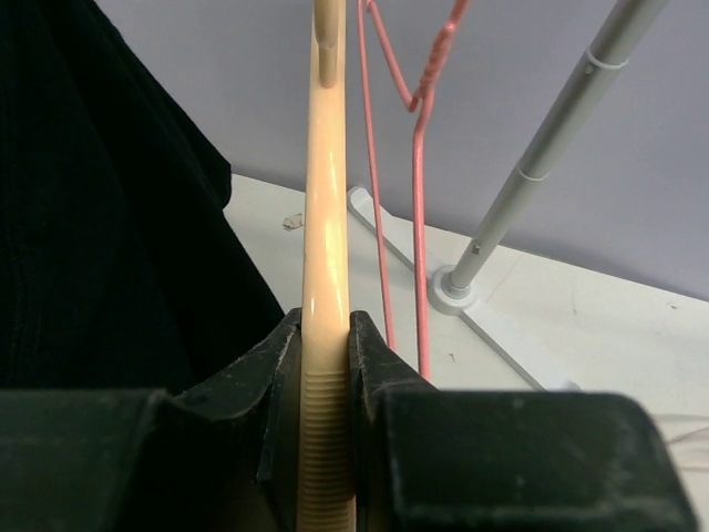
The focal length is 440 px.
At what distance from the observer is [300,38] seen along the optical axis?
1.368 feet

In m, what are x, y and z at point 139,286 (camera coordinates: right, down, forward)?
(-0.099, 0.008, 0.206)

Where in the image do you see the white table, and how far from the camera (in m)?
(598, 323), 0.543 m

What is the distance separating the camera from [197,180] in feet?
0.813

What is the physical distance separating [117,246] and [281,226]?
1.322ft

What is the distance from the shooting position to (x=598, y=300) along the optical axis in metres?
0.556

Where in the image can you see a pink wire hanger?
[419,166]

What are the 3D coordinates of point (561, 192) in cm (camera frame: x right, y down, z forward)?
(24.3, -8.8, 48.9)

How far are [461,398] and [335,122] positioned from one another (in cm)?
12.4

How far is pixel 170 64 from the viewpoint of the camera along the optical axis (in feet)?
1.634

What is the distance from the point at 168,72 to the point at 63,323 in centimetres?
45.5

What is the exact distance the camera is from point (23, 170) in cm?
14.0

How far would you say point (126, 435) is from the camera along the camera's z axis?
0.106 ft

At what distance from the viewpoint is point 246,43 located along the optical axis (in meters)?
0.441

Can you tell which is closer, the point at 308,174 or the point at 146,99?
the point at 308,174

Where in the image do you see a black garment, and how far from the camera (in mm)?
[101,222], 174 mm

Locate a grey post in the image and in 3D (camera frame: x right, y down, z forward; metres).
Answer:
[532, 166], at (0.132, -0.073, 0.306)

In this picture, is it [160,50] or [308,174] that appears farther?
[160,50]

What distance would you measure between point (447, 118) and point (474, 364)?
0.280m

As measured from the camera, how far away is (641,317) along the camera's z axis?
1.799 feet
